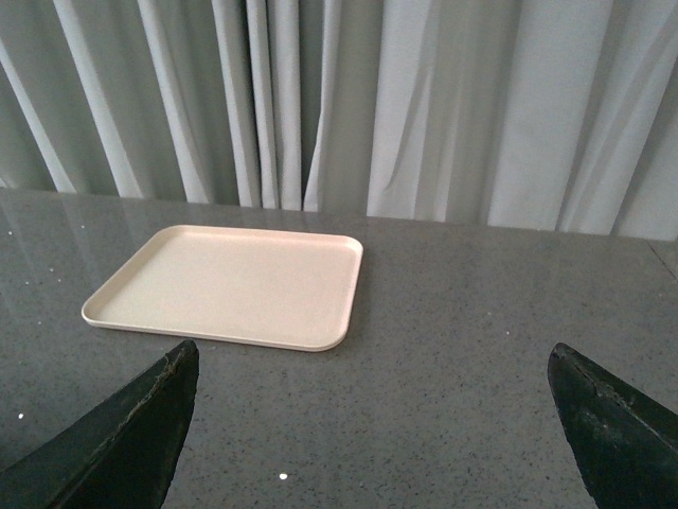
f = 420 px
The lateral offset of the plate at (229, 285) from the gripper fingertips is 14.6cm left.
The distance between the lens and the plate at (229, 285) is 52.6cm.
